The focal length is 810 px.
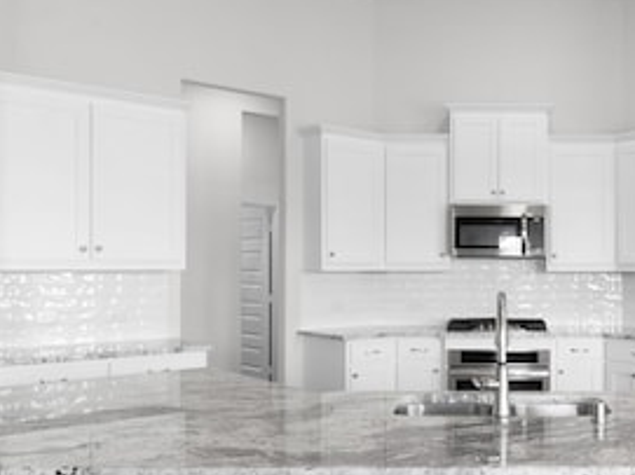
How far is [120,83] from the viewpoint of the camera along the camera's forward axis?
5.42 metres

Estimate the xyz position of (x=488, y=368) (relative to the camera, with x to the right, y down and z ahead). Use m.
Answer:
(1.23, 0.95, 5.66)

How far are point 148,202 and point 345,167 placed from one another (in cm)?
154

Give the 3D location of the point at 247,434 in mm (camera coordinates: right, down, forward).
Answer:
(-182, 535, 2240)

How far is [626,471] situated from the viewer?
5.64 ft

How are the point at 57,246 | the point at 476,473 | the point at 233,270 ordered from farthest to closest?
the point at 233,270 → the point at 57,246 → the point at 476,473

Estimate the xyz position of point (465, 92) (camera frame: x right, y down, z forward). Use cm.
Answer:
(118, -115, 638)

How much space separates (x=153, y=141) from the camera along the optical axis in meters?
5.08

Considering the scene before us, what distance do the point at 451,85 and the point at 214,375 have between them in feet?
12.6

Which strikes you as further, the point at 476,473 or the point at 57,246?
the point at 57,246

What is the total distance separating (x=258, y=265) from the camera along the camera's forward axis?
8.12 m

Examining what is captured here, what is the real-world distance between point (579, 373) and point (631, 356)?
41 cm

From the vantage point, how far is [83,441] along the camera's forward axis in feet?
7.21

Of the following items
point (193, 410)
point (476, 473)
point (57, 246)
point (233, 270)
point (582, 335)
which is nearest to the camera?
point (476, 473)

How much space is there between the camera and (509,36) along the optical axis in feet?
20.7

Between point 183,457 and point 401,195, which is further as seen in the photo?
point 401,195

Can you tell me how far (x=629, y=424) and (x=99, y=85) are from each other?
13.1ft

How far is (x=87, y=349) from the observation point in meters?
4.86

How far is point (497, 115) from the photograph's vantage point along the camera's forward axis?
19.3ft

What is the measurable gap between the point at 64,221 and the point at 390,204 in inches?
91.5

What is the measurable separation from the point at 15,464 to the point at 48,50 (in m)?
3.64

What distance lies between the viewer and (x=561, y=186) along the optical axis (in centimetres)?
582

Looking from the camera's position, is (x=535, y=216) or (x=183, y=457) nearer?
(x=183, y=457)
